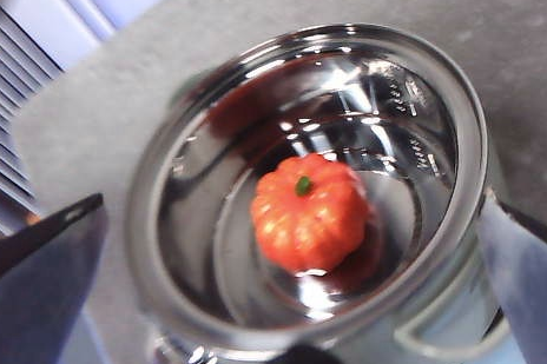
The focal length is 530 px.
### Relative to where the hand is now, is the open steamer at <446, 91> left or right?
Right.

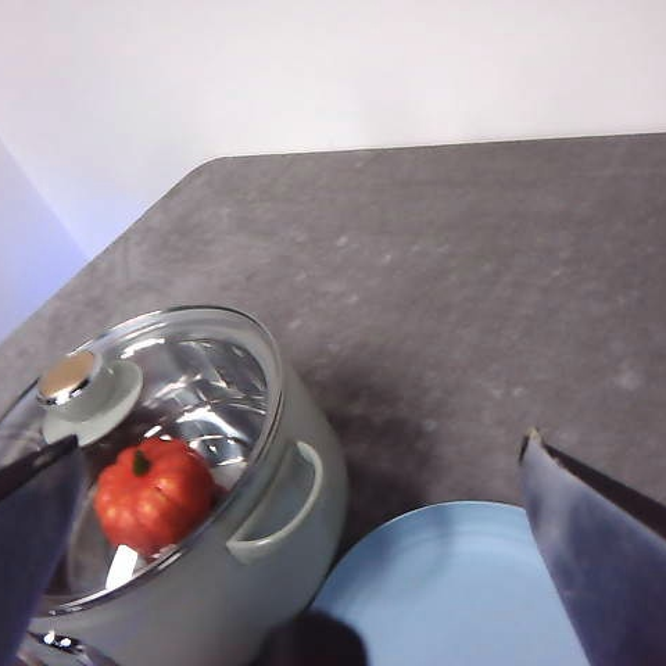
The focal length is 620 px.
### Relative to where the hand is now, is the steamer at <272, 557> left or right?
Left.

